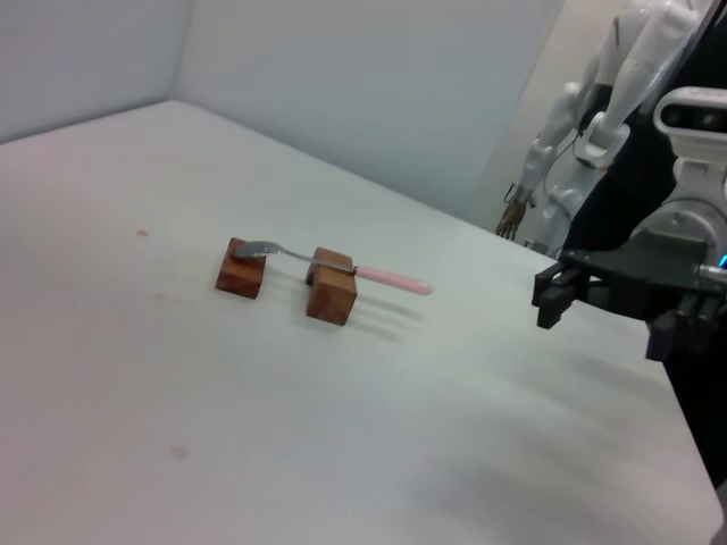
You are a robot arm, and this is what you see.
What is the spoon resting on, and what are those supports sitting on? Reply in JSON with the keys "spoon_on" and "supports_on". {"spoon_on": "two brown wooden blocks", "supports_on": "white table"}
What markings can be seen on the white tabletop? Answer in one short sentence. The tabletop has a few small, faint brownish spots.
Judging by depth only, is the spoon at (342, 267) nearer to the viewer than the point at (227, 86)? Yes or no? yes
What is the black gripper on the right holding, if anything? Nothing, it's empty.
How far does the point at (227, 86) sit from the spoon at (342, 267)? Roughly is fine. 0.43 m
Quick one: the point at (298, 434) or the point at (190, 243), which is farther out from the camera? the point at (190, 243)
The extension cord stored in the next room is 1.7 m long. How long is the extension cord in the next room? 1.7 m
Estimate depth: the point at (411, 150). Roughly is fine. 0.86 m
